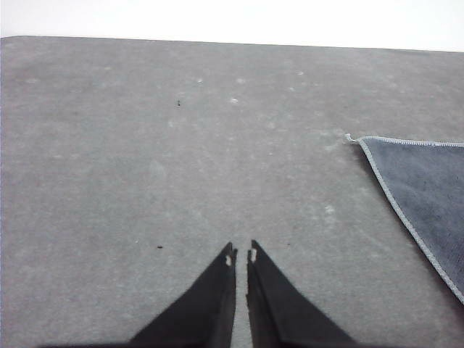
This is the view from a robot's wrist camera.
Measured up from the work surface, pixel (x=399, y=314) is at 0.0 inches.
